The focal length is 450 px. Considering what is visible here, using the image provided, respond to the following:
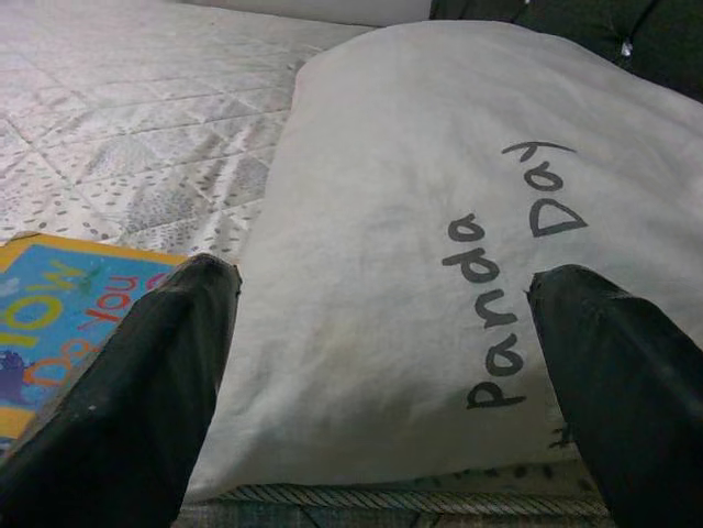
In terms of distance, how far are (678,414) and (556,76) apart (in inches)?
11.13

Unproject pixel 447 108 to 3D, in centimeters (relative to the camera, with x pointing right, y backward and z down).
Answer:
(5.8, -26.7, -9.1)

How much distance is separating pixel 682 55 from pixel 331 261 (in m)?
0.355

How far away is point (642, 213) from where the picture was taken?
0.193m

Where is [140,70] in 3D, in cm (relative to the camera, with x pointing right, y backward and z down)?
(-35.0, -74.6, -31.8)

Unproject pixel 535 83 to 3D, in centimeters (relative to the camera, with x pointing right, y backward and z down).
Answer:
(11.7, -28.2, -11.3)

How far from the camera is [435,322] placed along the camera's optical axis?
0.609 feet

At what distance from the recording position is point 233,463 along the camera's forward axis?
0.187m

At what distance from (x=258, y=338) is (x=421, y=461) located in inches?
3.75

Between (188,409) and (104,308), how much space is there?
0.912 ft

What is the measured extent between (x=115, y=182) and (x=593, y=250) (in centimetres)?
43.8

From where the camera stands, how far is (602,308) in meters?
0.076

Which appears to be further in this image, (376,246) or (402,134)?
(402,134)

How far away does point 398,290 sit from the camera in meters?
0.192

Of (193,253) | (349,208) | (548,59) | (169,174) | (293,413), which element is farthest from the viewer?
(169,174)

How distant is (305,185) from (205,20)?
1.094m

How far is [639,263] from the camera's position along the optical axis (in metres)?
0.183

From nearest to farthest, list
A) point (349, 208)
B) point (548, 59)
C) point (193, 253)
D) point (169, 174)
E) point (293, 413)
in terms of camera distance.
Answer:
point (293, 413) < point (349, 208) < point (548, 59) < point (193, 253) < point (169, 174)

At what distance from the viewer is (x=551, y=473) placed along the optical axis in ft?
0.813

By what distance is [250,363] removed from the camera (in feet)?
0.646

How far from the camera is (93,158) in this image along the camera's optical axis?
0.486m

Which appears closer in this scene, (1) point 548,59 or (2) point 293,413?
(2) point 293,413

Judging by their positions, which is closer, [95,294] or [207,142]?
[95,294]
